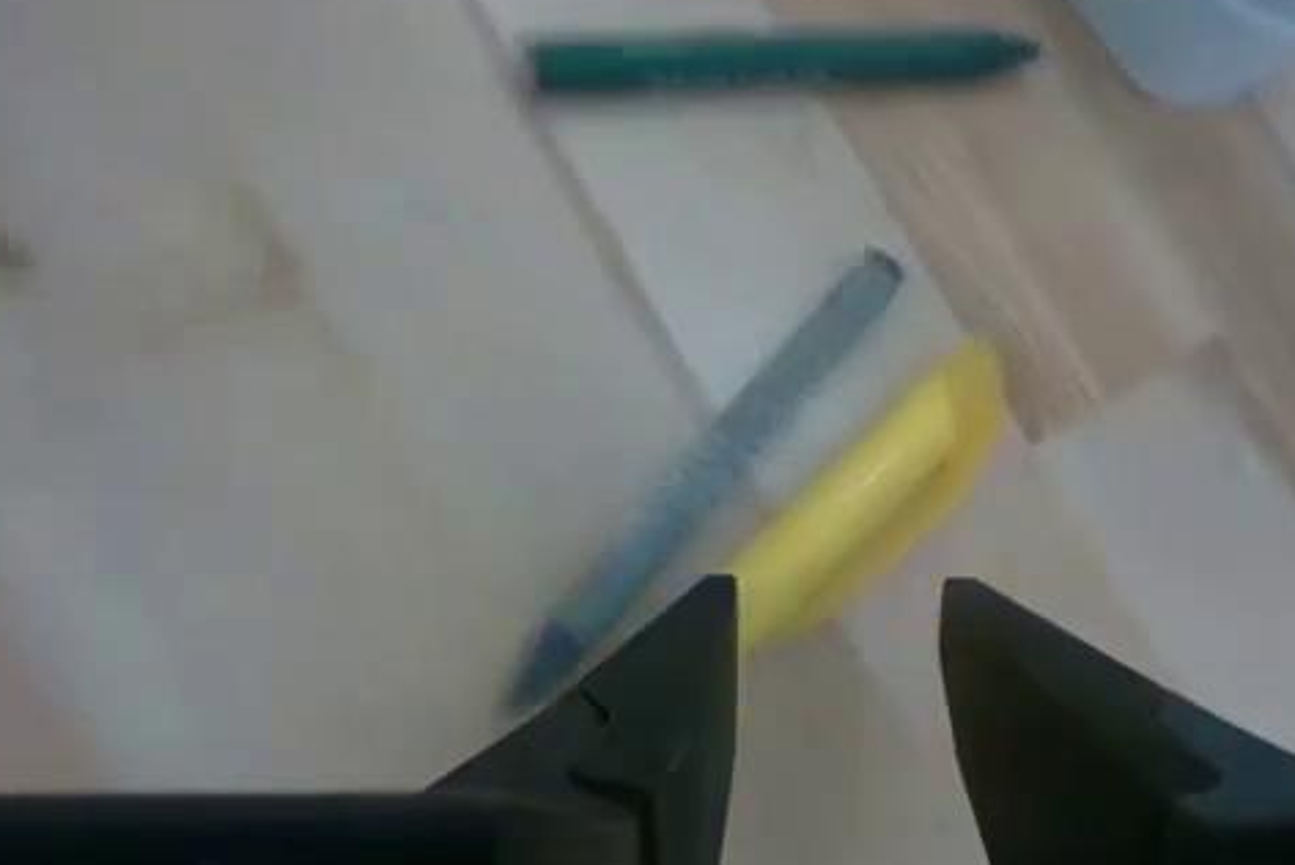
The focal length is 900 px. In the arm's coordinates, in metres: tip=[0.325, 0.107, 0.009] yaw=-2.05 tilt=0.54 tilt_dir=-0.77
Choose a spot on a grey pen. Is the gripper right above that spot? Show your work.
Grey pen: at (714, 481)
Going straight down, the gripper lands at: (807, 609)
Error right in the image ≈ -0.012 m
Error up in the image ≈ 0.019 m
Image right, in the arm's axes = (cos(yaw), sin(yaw)) = (cos(-2.05), sin(-2.05)) = (-0.461, -0.887)
Image up, in the arm's axes = (-sin(yaw), cos(yaw)) = (0.887, -0.461)
Move = error right * image right + error up * image up = -0.012 * (-0.461, -0.887) + 0.019 * (0.887, -0.461) = (0.022, 0.002) m
Target = tip + move = (0.325, 0.107) + (0.022, 0.002) = (0.347, 0.109) m
Distance to move = sqrt(0.022^2 + 0.002^2) = 0.022 m
Lined up (within 0.02 m)? 0.022 >= 0.02, so no
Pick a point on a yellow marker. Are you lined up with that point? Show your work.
Yellow marker: at (865, 495)
Going straight down, the gripper lands at: (807, 609)
Error right in the image ≈ 0.008 m
Error up in the image ≈ 0.017 m
Image right, in the arm's axes = (cos(yaw), sin(yaw)) = (cos(-2.05), sin(-2.05)) = (-0.461, -0.887)
Image up, in the arm's axes = (-sin(yaw), cos(yaw)) = (0.887, -0.461)
Move = error right * image right + error up * image up = 0.008 * (-0.461, -0.887) + 0.017 * (0.887, -0.461) = (0.011, -0.015) m
Target = tip + move = (0.325, 0.107) + (0.011, -0.015) = (0.336, 0.092) m
Distance to move = sqrt(0.011^2 + (-0.015)^2) = 0.019 m
Lined up (within 0.02 m)? 0.019 < 0.02, so yes
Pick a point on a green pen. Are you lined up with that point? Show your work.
Green pen: at (786, 61)
Going straight down, the gripper lands at: (807, 609)
Error right in the image ≈ -0.002 m
Error up in the image ≈ 0.090 m
Image right, in the arm's axes = (cos(yaw), sin(yaw)) = (cos(-2.05), sin(-2.05)) = (-0.461, -0.887)
Image up, in the arm's axes = (-sin(yaw), cos(yaw)) = (0.887, -0.461)
Move = error right * image right + error up * image up = -0.002 * (-0.461, -0.887) + 0.090 * (0.887, -0.461) = (0.081, -0.040) m
Target = tip + move = (0.325, 0.107) + (0.081, -0.040) = (0.406, 0.067) m
Distance to move = sqrt(0.081^2 + (-0.040)^2) = 0.090 m
Lined up (within 0.02 m)? 0.090 >= 0.02, so no
